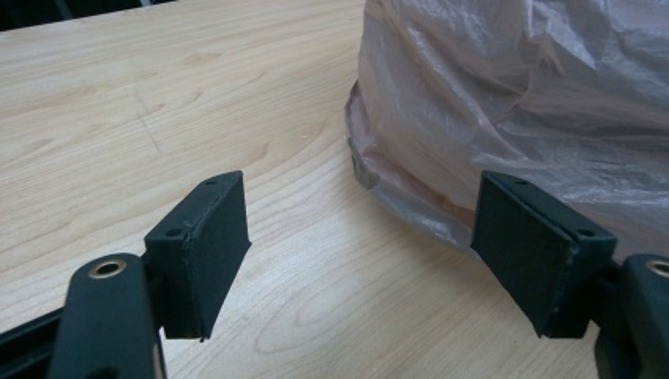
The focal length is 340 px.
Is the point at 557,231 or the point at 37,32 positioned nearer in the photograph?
the point at 557,231

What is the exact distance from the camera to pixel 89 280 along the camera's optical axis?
0.064 meters

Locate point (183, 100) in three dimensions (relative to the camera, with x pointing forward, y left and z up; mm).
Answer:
(290, 128, 76)

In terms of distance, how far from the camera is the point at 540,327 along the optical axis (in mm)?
78

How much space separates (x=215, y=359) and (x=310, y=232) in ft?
0.265

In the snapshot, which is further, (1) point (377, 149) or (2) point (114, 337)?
(1) point (377, 149)

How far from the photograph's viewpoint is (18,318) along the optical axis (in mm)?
162

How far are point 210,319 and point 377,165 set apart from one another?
124mm

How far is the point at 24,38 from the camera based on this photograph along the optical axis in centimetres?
36.2

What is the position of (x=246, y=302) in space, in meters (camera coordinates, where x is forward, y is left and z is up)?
(0.172, 0.044, -0.057)

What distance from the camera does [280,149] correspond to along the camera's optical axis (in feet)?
0.823

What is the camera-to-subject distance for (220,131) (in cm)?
26.3

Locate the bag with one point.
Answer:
(521, 101)

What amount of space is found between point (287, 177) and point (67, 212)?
0.443 feet

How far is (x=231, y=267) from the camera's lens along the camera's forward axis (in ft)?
0.299

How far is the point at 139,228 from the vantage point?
19.9cm

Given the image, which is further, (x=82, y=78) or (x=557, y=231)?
(x=82, y=78)

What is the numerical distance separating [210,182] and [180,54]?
1.021 ft
